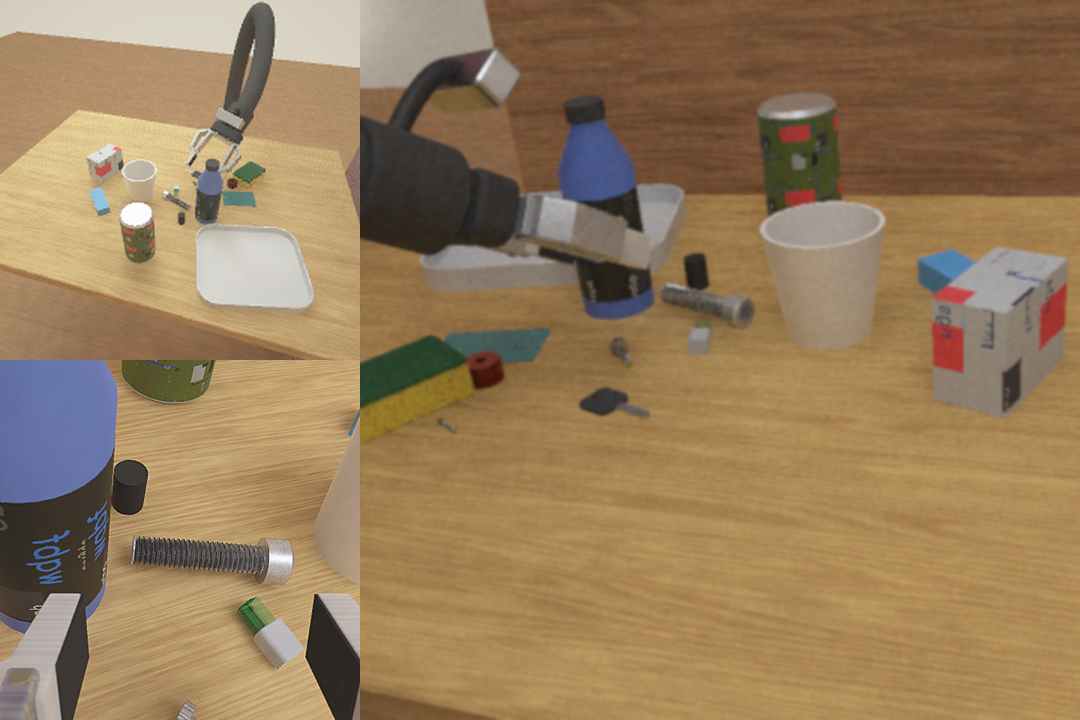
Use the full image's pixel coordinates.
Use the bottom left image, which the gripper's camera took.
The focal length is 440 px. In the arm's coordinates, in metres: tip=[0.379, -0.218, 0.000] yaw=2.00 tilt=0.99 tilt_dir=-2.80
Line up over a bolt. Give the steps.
Bolt: at (221, 556)
Where the gripper would land if lowered vertically: (163, 693)
Error right in the picture ≈ 0.027 m
Error up in the picture ≈ 0.064 m
Picture right, in the arm's axes = (cos(yaw), sin(yaw)) = (cos(2.00), sin(2.00)) = (-0.416, 0.909)
Picture up, in the arm's axes = (-sin(yaw), cos(yaw)) = (-0.909, -0.416)
Move = error right · picture right + error up · picture up = 0.027 · (-0.416, 0.909) + 0.064 · (-0.909, -0.416) = (-0.069, -0.002) m
Goal = tip + move = (0.379, -0.218) + (-0.069, -0.002) = (0.310, -0.220) m
Length of the move = √((-0.069)² + (-0.002)²) = 0.069 m
Lined up before moving (within 0.02 m)? 0.069 ≥ 0.02, so no
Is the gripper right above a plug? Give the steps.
Plug: at (269, 633)
Where the gripper would land if lowered vertically: (163, 693)
Error right in the picture ≈ 0.050 m
Error up in the picture ≈ 0.027 m
Picture right, in the arm's axes = (cos(yaw), sin(yaw)) = (cos(2.00), sin(2.00)) = (-0.416, 0.909)
Picture up, in the arm's axes = (-sin(yaw), cos(yaw)) = (-0.909, -0.416)
Move = error right · picture right + error up · picture up = 0.050 · (-0.416, 0.909) + 0.027 · (-0.909, -0.416) = (-0.045, 0.034) m
Goal = tip + move = (0.379, -0.218) + (-0.045, 0.034) = (0.334, -0.184) m
Length of the move = √((-0.045)² + 0.034²) = 0.056 m
Lined up (within 0.02 m)? 0.056 ≥ 0.02, so no
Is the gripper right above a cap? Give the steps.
Cap: at (129, 487)
Where the gripper would land if lowered vertically: (163, 693)
Error right in the picture ≈ -0.022 m
Error up in the picture ≈ 0.099 m
Picture right, in the arm's axes = (cos(yaw), sin(yaw)) = (cos(2.00), sin(2.00)) = (-0.416, 0.909)
Picture up, in the arm's axes = (-sin(yaw), cos(yaw)) = (-0.909, -0.416)
Move = error right · picture right + error up · picture up = -0.022 · (-0.416, 0.909) + 0.099 · (-0.909, -0.416) = (-0.081, -0.061) m
Goal = tip + move = (0.379, -0.218) + (-0.081, -0.061) = (0.298, -0.279) m
Length of the move = √((-0.081)² + (-0.061)²) = 0.101 m
Lined up (within 0.02 m)? 0.101 ≥ 0.02, so no
